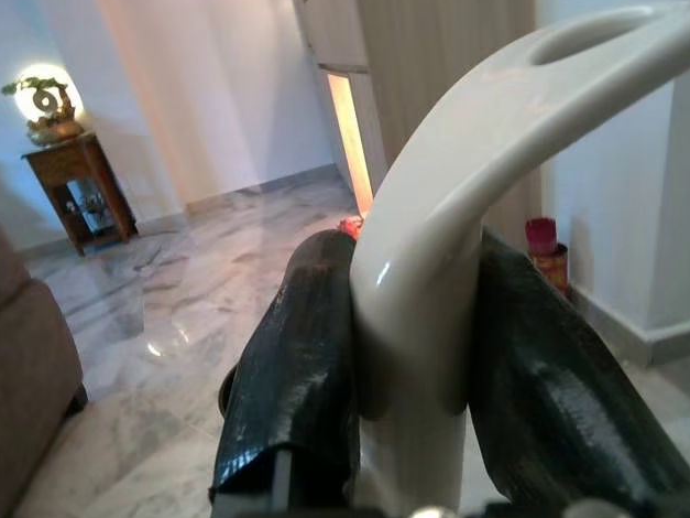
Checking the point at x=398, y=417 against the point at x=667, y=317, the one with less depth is the point at x=398, y=417.
